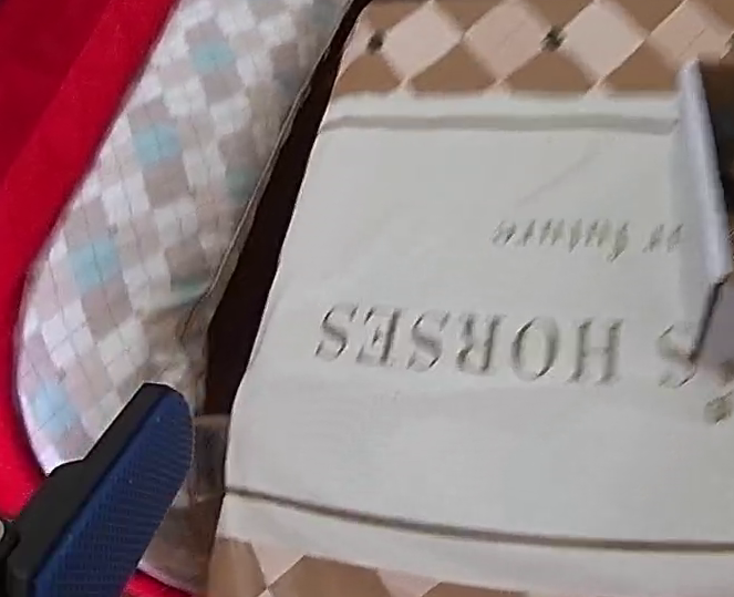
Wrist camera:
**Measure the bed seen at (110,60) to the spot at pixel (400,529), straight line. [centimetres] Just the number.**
36.5

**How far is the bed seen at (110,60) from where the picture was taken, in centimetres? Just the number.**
43.9

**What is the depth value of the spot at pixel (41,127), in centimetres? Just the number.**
40.9

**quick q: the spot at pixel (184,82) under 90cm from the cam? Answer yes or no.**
yes

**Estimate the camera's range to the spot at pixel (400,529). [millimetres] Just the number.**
280

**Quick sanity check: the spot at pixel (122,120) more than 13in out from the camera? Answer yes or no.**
yes

